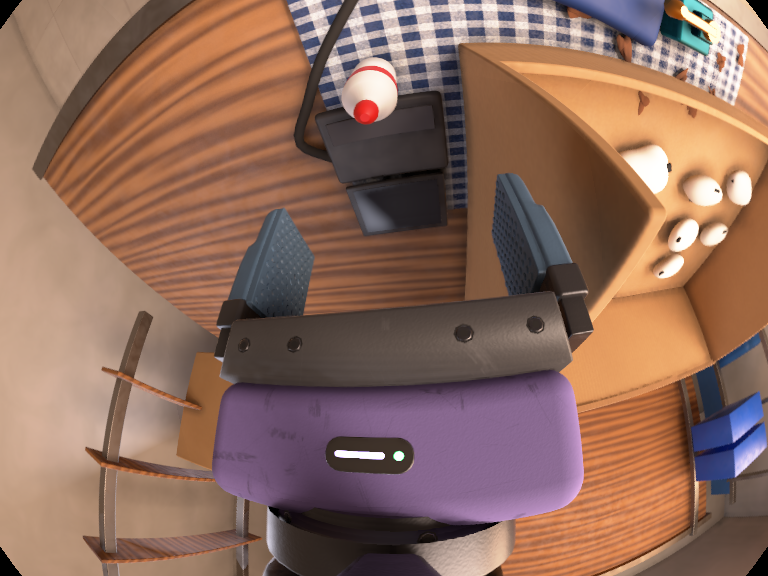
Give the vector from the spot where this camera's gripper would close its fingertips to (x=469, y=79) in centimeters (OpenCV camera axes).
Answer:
(9.4, -20.8, 12.1)

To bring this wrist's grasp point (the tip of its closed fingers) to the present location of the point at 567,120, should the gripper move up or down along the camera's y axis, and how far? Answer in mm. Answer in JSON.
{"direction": "up", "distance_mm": 47}

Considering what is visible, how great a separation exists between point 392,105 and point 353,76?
0.163 feet

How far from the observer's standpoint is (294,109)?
33.3 centimetres

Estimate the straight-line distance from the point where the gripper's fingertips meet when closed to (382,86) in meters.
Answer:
0.175

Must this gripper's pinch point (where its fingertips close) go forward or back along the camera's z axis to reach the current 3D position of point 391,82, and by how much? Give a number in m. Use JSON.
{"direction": "forward", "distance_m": 0.092}

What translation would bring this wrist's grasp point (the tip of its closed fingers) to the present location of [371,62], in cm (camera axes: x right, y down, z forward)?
(-1.8, -22.4, 11.7)

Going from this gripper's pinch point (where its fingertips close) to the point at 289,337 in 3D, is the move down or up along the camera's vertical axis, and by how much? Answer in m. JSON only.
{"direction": "down", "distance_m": 0.046}

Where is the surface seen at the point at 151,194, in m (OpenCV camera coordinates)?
(-0.502, -0.202, 0.431)

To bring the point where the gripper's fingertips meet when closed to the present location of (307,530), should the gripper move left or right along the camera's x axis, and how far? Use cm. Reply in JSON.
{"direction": "left", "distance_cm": 2.0}

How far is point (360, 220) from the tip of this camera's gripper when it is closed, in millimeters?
372

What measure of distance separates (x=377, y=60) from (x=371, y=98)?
0.376 ft

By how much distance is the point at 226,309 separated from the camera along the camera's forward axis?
90 mm

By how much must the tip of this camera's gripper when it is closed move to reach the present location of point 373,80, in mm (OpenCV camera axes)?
(-14, -159, 81)

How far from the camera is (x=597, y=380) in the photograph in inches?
23.64

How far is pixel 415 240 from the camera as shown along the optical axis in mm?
567

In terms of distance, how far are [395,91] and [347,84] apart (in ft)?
0.155

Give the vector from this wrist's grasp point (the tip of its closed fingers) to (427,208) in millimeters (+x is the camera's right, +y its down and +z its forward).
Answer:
(70, -102, 329)

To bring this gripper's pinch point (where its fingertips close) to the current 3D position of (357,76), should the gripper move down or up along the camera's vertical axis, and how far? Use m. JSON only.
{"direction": "up", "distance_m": 0.169}

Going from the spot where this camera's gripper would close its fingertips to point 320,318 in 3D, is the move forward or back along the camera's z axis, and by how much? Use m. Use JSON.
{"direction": "back", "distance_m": 0.054}
